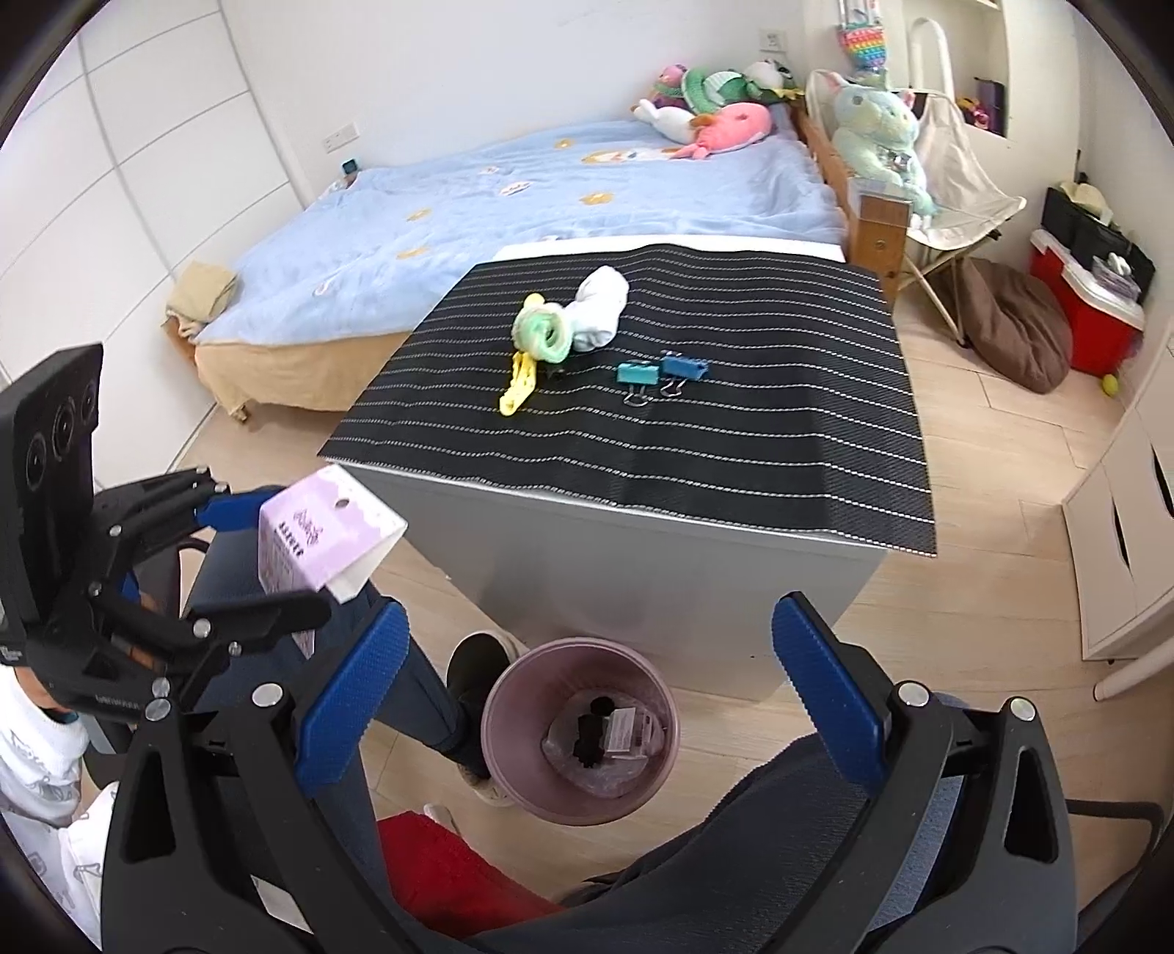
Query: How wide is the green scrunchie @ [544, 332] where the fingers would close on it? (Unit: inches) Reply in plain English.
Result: The real-world width of the green scrunchie @ [544, 332] is close to 1.6 inches.
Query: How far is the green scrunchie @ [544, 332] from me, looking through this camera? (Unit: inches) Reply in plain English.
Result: The z-distance from the camera to the green scrunchie @ [544, 332] is 11.2 inches.
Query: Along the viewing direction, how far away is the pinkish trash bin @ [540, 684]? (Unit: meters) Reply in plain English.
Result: In this image, the depth of the pinkish trash bin @ [540, 684] is roughly 0.515 meters.
